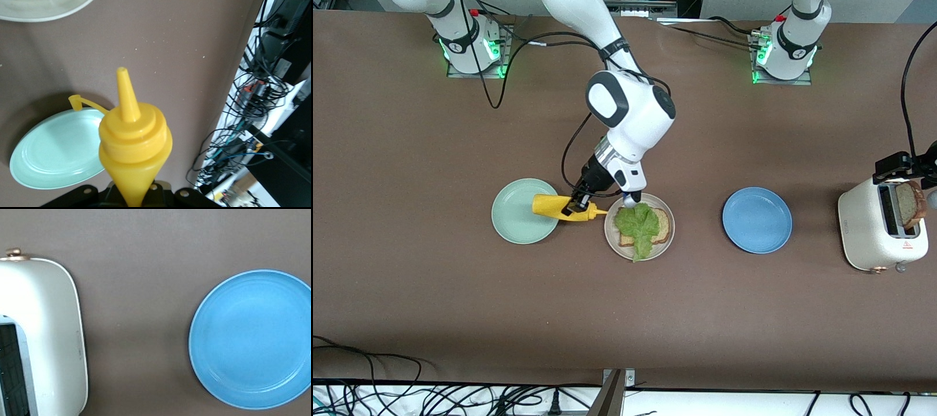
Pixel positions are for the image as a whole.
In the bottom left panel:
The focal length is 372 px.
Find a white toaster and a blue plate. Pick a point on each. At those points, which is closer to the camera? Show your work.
White toaster: pixel (42, 319), depth ≈ 36.9 cm
Blue plate: pixel (261, 339), depth ≈ 53.2 cm
Depths: 36.9 < 53.2
Closer: white toaster
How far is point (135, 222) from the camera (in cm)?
50.3
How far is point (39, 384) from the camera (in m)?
0.374
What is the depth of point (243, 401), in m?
0.538
